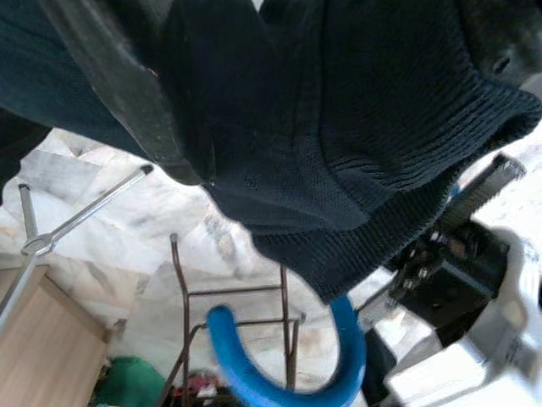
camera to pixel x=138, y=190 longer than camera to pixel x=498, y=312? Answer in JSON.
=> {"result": true}
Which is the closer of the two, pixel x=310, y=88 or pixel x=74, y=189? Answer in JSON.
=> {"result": "pixel x=310, y=88"}
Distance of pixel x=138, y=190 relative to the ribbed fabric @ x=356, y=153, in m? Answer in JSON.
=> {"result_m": 1.062}
